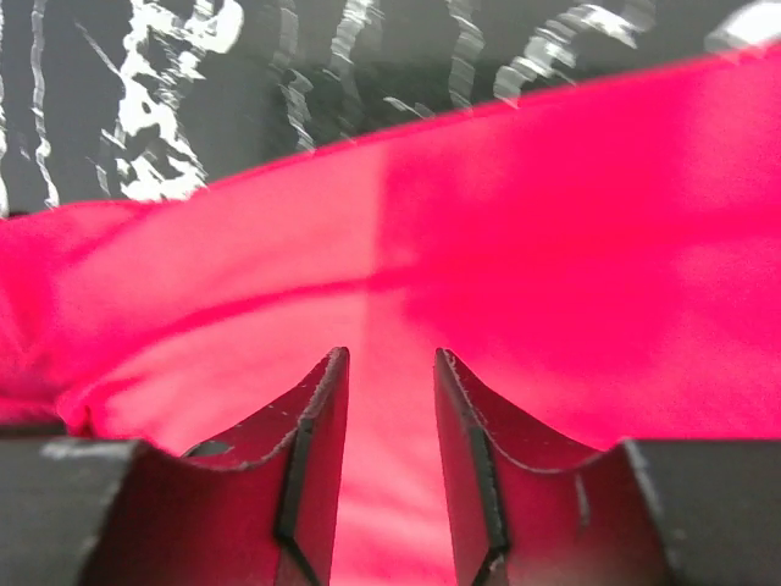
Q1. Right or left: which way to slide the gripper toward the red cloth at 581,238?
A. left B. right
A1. B

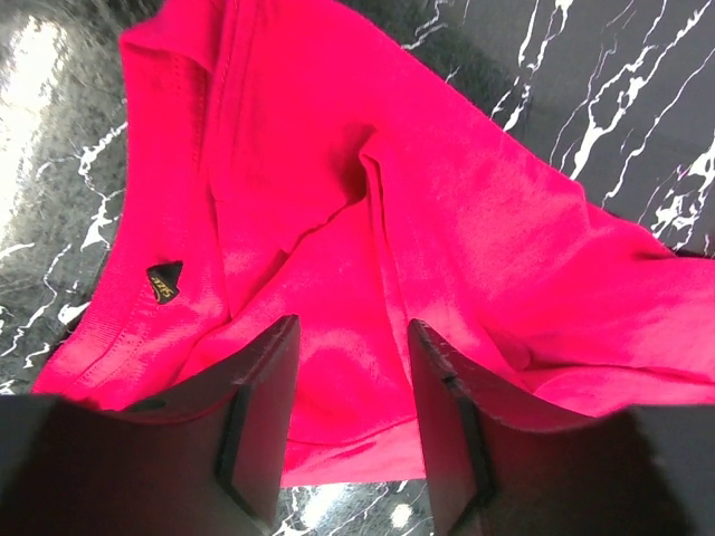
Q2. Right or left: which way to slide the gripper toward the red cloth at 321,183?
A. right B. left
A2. B

